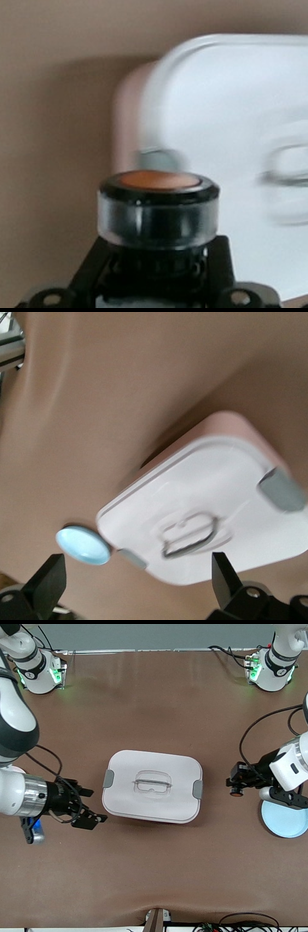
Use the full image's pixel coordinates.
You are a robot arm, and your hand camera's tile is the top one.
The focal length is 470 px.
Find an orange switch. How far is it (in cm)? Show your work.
Position in the image: (158, 222)
Edges: (98, 210), (218, 210)
Apparent size = 218 - 98 = 120 px
True size ≈ 3.4 cm
Distance = focal length * true size / apparent size = 470 * 3.4 / 120 = 13.3 cm
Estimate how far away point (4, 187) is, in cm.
44.4
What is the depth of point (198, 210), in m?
0.13
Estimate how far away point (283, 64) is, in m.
0.40
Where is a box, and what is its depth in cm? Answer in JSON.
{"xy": [295, 156], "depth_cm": 40.9}
